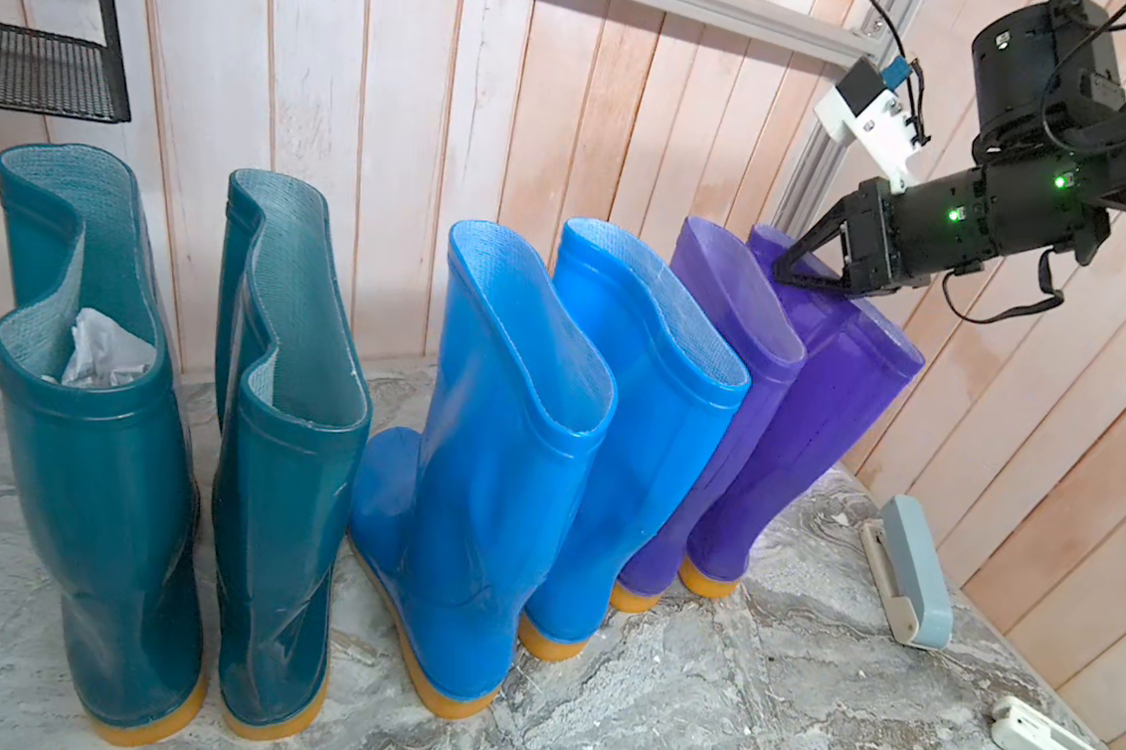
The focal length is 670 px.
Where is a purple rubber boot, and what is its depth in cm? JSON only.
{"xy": [712, 262], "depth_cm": 44.1}
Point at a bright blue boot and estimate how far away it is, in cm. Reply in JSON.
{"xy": [679, 374], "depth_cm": 34.9}
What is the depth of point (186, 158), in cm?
50.9
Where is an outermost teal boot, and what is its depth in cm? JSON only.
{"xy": [102, 465], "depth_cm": 23.7}
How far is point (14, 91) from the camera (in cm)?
33.5
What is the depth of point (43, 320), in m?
0.235
